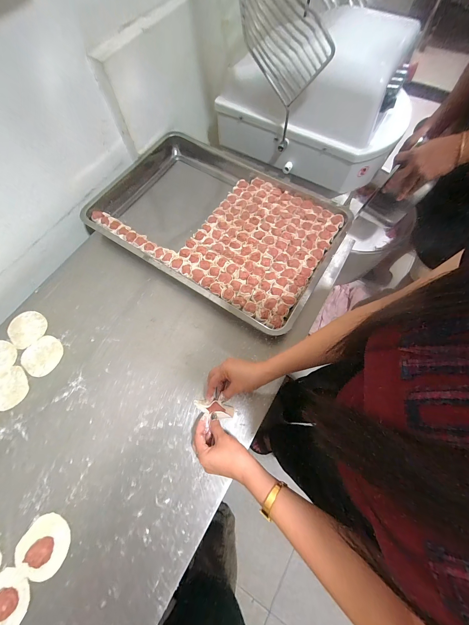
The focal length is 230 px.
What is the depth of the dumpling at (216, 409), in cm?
45.6
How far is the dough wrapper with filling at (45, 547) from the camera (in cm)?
38.6
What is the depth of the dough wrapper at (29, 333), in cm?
53.5
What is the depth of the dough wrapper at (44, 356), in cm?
50.9
